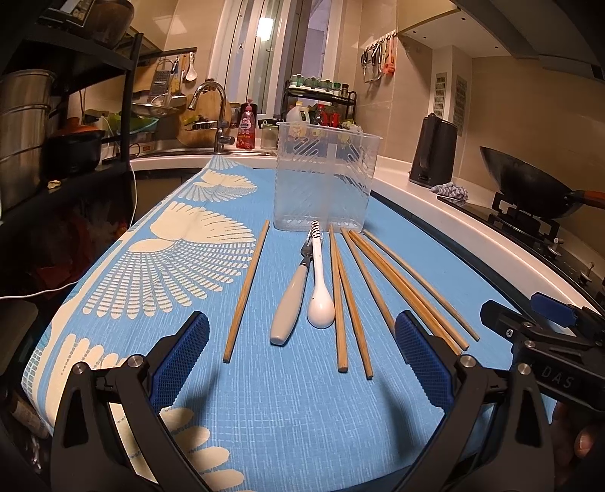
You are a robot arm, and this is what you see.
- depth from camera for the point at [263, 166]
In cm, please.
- 75 cm
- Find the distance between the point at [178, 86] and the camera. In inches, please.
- 37 in
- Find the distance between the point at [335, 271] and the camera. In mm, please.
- 234 mm
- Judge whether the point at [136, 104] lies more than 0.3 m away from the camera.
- yep
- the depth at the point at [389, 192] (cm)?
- 55 cm
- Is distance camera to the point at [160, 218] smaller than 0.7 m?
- yep
